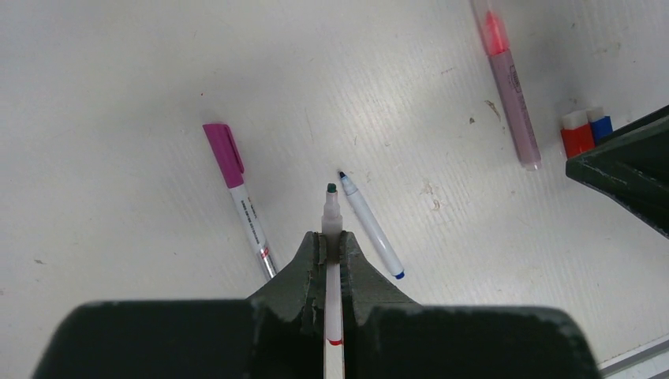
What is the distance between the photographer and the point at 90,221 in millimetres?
223

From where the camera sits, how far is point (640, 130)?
15.7 cm

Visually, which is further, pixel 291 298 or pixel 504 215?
pixel 504 215

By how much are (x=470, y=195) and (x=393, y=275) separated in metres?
0.08

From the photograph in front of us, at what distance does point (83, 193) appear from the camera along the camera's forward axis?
21.9 cm

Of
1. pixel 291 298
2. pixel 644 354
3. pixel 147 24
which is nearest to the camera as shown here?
pixel 291 298

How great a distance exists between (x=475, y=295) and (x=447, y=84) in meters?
0.15

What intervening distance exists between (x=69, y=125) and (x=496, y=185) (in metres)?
0.28

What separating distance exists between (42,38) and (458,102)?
0.25 meters

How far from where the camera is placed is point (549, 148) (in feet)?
0.77

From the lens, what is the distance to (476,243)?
0.25m

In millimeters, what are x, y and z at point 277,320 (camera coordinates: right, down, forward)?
(-7, 15, 41)

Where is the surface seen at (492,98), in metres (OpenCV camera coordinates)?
(0.101, -0.062, 0.224)

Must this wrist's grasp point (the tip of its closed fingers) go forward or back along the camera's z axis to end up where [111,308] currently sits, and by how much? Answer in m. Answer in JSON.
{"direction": "back", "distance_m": 0.116}

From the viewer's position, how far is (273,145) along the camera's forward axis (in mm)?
221

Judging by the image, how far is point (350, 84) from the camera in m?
0.21

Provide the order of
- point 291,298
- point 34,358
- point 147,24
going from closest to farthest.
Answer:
1. point 291,298
2. point 147,24
3. point 34,358

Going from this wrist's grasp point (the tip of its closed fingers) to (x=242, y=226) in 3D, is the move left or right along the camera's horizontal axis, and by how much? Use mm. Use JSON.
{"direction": "left", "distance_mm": 64}

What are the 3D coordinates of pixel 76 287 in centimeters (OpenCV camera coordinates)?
(-18.1, 6.5, 23.3)

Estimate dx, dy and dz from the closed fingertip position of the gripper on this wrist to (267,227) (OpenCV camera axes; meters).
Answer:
(-0.047, 0.005, 0.084)

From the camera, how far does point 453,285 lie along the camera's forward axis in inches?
10.01

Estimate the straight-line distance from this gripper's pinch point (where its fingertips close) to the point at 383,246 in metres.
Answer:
0.10

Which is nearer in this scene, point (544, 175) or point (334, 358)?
point (544, 175)

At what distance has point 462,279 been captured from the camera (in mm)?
254

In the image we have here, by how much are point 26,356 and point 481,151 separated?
0.35 metres

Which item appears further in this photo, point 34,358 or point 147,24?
point 34,358

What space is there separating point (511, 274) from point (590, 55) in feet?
0.52
